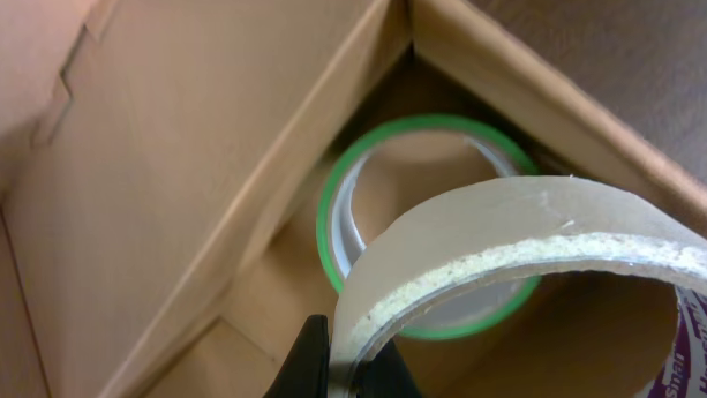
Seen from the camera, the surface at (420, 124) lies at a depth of 14.4 cm.
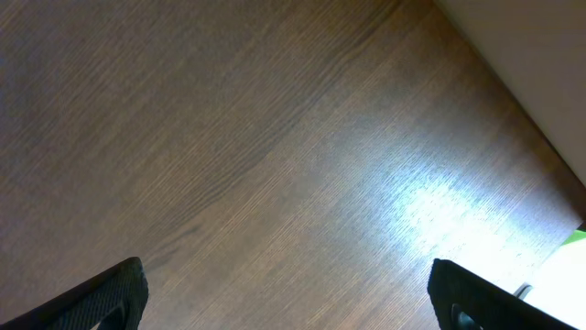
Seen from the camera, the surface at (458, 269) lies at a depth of 8.2 cm.
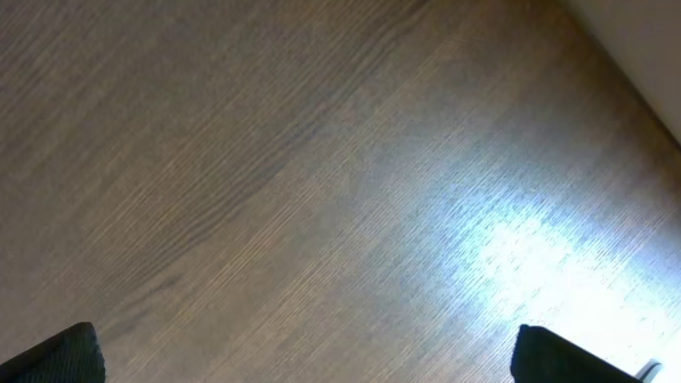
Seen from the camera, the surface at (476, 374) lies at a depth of 39.2 cm.
